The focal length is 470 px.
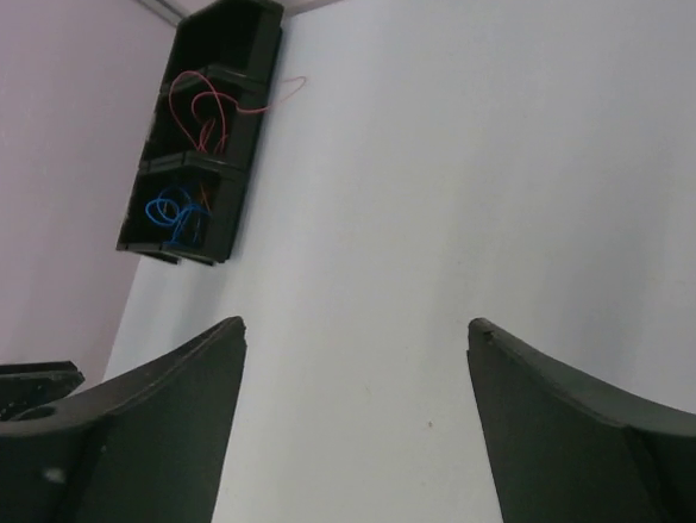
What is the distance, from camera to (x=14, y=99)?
2.180 feet

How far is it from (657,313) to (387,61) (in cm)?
37.5

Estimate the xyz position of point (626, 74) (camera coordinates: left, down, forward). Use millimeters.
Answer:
(-210, -141, 347)

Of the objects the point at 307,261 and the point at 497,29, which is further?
the point at 307,261

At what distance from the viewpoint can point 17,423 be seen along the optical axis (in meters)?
0.07

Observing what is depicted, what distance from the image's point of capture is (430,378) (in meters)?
0.39

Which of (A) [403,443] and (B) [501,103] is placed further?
(B) [501,103]

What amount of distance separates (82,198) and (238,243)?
0.32 m

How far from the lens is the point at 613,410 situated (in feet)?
0.24

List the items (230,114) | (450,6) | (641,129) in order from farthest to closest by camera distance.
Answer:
(230,114) → (450,6) → (641,129)

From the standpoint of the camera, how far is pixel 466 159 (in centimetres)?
41.9

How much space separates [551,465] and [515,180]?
0.33m

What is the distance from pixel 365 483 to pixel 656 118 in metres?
0.36

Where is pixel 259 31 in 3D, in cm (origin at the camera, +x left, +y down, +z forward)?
(11.8, -30.7, 63.0)

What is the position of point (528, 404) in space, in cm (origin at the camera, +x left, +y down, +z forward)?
(-3.7, 3.0, 9.4)

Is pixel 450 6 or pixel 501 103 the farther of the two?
pixel 450 6

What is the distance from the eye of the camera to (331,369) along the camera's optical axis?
1.492 ft

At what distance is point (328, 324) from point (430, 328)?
117 mm

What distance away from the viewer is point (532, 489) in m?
0.09

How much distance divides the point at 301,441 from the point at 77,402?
402 mm

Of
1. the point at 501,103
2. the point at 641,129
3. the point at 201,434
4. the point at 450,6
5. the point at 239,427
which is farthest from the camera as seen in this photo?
the point at 239,427

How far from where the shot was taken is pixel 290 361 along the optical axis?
1.617 feet

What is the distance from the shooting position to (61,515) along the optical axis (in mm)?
61
